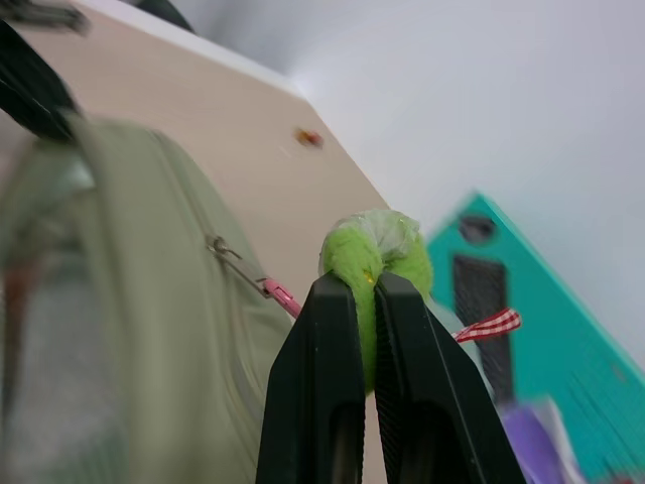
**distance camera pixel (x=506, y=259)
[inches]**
20.7 in

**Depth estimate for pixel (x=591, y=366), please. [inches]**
16.9 in

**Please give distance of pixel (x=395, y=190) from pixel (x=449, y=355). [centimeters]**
68.7 cm

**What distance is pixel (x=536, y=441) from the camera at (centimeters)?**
37.5 cm

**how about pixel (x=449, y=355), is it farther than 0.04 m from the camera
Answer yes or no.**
Yes

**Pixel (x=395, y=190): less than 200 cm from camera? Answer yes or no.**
Yes

